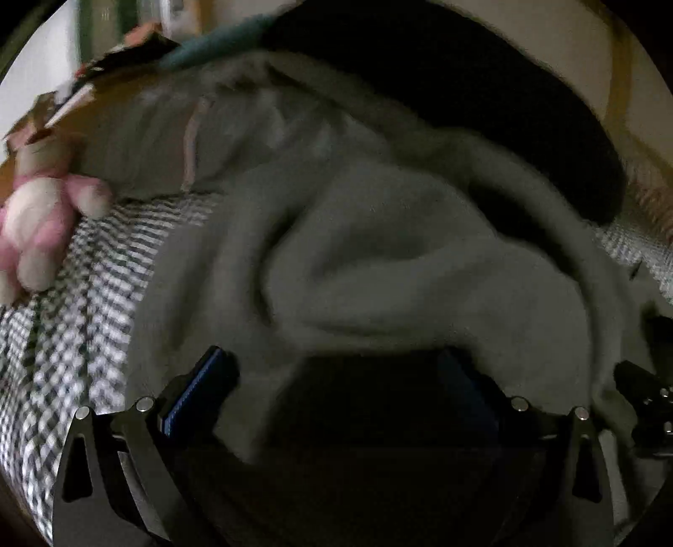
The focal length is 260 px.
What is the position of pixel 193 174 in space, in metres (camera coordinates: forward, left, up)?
(0.298, 0.194, 0.144)

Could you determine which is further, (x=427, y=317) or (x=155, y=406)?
(x=427, y=317)

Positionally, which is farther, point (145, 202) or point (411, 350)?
point (145, 202)

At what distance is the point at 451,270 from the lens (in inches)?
3.95

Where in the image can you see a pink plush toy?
(34, 227)

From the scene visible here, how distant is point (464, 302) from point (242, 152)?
311 mm

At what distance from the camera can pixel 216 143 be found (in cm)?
28.9

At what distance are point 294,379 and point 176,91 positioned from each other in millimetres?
527

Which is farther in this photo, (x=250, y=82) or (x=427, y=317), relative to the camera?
(x=250, y=82)

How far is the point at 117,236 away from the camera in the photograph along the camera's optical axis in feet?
0.821

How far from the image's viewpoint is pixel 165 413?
0.061 metres

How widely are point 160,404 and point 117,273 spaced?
227 mm

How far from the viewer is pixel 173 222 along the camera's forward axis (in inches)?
10.21

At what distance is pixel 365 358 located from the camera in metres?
0.104

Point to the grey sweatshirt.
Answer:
(400, 253)

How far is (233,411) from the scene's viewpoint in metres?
0.093

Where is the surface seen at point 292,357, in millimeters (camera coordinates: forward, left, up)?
(105, 18, -34)

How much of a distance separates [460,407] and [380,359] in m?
0.040

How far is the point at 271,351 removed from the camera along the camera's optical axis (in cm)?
10.5

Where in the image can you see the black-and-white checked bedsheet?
(63, 337)

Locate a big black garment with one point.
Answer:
[463, 97]
